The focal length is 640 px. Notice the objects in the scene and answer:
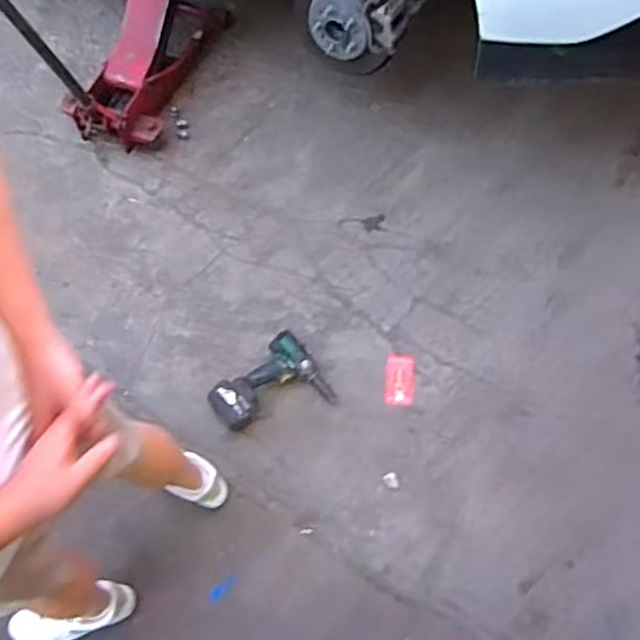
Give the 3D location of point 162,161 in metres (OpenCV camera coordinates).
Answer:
(-0.550, -0.540, 2.261)

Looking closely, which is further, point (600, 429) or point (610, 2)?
point (600, 429)

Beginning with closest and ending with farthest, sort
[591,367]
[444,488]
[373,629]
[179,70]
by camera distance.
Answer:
[373,629]
[444,488]
[591,367]
[179,70]

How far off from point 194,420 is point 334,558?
0.535 m

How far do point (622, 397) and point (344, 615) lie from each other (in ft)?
3.335

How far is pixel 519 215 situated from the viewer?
7.512ft

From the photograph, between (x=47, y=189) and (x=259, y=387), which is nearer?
(x=259, y=387)

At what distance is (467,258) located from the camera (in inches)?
83.63

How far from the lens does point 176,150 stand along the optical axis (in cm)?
227.7

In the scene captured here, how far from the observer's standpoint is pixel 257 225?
215.2 cm

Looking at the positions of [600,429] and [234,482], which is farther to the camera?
[600,429]

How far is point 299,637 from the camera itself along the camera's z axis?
1536mm

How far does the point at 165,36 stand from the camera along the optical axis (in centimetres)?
231.4

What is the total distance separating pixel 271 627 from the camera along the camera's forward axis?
154.5 cm

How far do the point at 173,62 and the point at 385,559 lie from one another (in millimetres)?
1838

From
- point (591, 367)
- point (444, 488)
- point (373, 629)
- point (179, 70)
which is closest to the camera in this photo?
point (373, 629)

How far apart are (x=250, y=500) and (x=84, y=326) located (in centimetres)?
75.8

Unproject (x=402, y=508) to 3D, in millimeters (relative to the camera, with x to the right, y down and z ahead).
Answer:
(215, 502, 1685)

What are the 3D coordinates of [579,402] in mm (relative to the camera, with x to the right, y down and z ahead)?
(739, 245, 1888)

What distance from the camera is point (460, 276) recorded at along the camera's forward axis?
208.5 centimetres

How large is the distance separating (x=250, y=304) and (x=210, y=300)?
12.9cm

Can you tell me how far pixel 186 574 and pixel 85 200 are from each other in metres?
1.269

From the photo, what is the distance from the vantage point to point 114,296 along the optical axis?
2.008 meters
